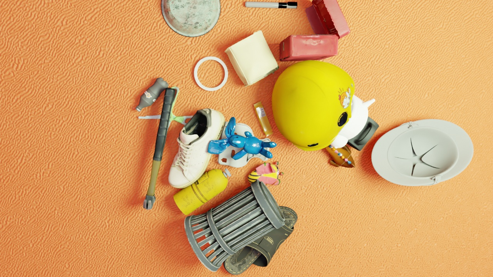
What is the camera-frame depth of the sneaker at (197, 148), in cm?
94.1
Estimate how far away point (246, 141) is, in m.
0.893
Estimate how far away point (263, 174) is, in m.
0.992
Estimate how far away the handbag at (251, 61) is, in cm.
94.5
